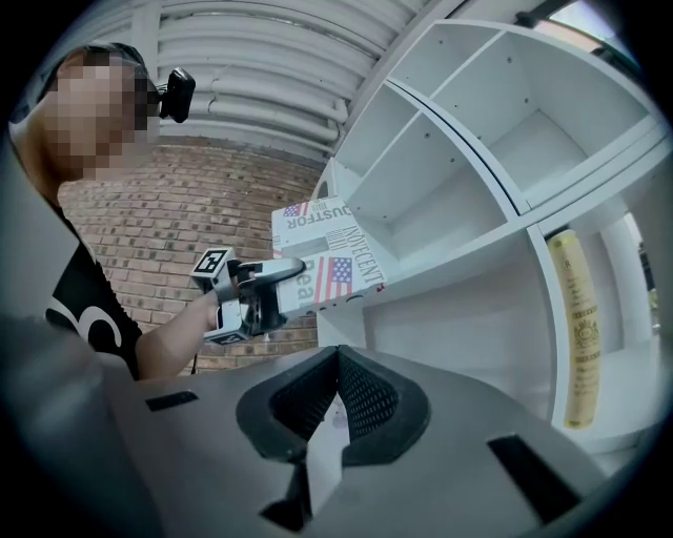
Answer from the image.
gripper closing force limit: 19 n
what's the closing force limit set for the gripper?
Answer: 19 n
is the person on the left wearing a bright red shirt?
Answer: no, the shirt is black with a white design on it.
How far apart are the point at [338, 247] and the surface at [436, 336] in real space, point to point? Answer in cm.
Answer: 46.2 cm
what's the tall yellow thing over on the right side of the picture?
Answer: it's a narrow yellow item with dark printing on it, standing upright in the white shelving.
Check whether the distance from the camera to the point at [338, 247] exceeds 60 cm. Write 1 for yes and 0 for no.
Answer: 0
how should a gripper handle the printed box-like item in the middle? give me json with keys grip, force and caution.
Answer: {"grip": "pinch it across two opposite sides", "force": "light to moderate", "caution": "don't crush it or knock it against the shelf"}
